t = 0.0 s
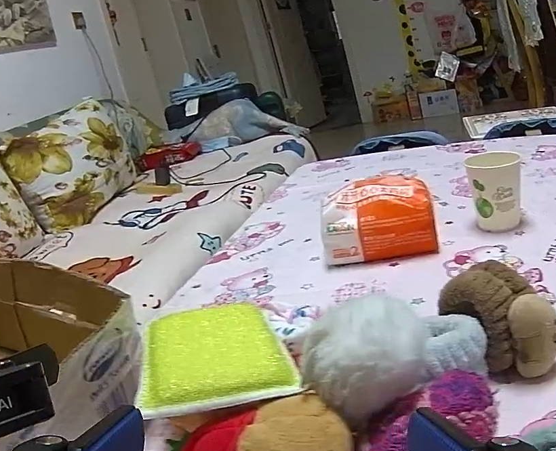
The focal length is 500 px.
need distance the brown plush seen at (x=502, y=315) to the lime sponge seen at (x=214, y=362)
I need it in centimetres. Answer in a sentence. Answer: The straight-line distance between the brown plush seen at (x=502, y=315) and the lime sponge seen at (x=214, y=362) is 16.4 cm.
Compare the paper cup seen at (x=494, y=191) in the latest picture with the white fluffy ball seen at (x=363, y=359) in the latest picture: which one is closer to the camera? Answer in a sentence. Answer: Of the white fluffy ball seen at (x=363, y=359) in the latest picture and the paper cup seen at (x=494, y=191) in the latest picture, the one nearer the lens is the white fluffy ball.
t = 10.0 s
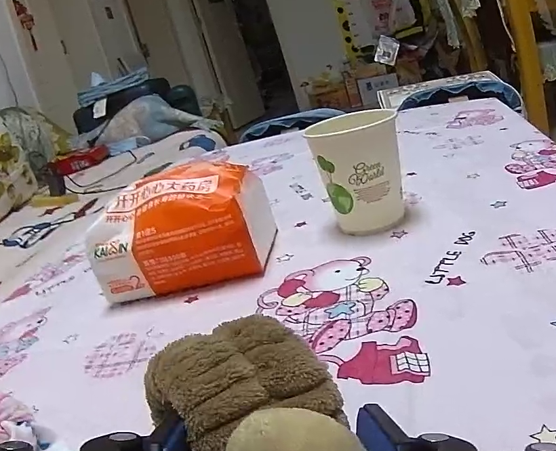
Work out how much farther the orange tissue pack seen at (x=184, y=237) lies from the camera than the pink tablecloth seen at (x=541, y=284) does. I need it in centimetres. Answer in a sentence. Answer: Relative to the pink tablecloth seen at (x=541, y=284), the orange tissue pack seen at (x=184, y=237) is further back by 11.0 cm.
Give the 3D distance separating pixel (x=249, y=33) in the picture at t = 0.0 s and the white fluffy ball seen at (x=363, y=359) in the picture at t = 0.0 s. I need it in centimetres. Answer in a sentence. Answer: In the real scene, pixel (x=249, y=33) in the picture at t = 0.0 s and the white fluffy ball seen at (x=363, y=359) in the picture at t = 0.0 s are separated by 341.5 cm, point to point.
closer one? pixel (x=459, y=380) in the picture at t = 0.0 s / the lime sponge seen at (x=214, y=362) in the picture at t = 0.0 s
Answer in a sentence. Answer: Checking pixel (x=459, y=380) in the picture at t = 0.0 s against the lime sponge seen at (x=214, y=362) in the picture at t = 0.0 s, the one with less depth is pixel (x=459, y=380) in the picture at t = 0.0 s.
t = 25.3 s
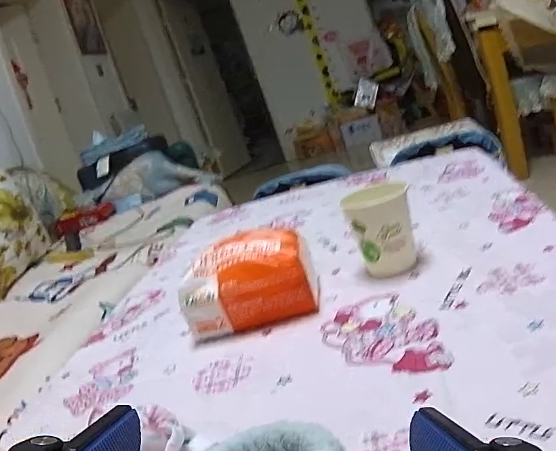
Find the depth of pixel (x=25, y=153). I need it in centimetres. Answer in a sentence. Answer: The camera sees pixel (x=25, y=153) at a depth of 190.5 cm.
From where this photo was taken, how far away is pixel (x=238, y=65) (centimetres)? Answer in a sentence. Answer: The depth of pixel (x=238, y=65) is 404.8 cm.
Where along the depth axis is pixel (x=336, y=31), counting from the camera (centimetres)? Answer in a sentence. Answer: Pixel (x=336, y=31) is at a depth of 338.4 cm.
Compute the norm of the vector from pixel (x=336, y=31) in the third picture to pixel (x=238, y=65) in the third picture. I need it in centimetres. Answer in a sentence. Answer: The 3D distance between pixel (x=336, y=31) in the third picture and pixel (x=238, y=65) in the third picture comes to 99.3 cm.
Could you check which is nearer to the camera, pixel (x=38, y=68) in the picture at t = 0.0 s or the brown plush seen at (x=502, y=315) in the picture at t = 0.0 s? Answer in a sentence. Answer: Of pixel (x=38, y=68) in the picture at t = 0.0 s and the brown plush seen at (x=502, y=315) in the picture at t = 0.0 s, the shallower in depth is the brown plush seen at (x=502, y=315) in the picture at t = 0.0 s.
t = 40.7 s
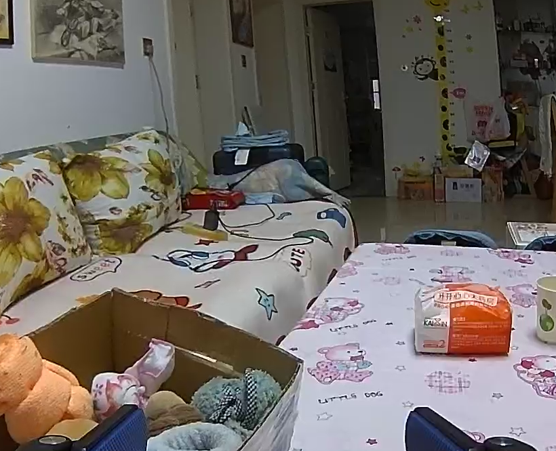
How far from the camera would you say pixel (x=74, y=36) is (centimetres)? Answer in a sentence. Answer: From the lens, pixel (x=74, y=36) is about 156.2 cm away.
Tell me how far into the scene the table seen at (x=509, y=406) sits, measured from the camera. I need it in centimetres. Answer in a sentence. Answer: The estimated depth of the table seen at (x=509, y=406) from the camera is 36.7 cm.
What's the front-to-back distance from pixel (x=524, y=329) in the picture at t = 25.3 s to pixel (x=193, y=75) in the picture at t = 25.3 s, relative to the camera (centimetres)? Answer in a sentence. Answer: How much farther pixel (x=193, y=75) in the picture at t = 25.3 s is than pixel (x=524, y=329) in the picture at t = 25.3 s from the camera: 344.9 cm.
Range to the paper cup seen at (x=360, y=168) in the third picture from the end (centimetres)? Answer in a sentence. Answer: From the lens, the paper cup seen at (x=360, y=168) in the third picture from the end is about 33.7 cm away.
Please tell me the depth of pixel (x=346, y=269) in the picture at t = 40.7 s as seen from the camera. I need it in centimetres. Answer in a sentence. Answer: Relative to the camera, pixel (x=346, y=269) in the picture at t = 40.7 s sits at a depth of 78.6 cm.
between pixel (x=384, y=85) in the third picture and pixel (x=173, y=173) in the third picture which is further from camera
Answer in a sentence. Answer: Of pixel (x=384, y=85) in the third picture and pixel (x=173, y=173) in the third picture, the one sitting further away is pixel (x=384, y=85) in the third picture.
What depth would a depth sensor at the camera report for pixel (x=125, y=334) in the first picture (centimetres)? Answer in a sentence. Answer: The distance between the lens and pixel (x=125, y=334) in the first picture is 30.2 cm.
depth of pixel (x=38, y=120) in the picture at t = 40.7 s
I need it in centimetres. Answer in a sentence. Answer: The distance from the camera to pixel (x=38, y=120) in the picture at t = 40.7 s comes out to 142.4 cm.
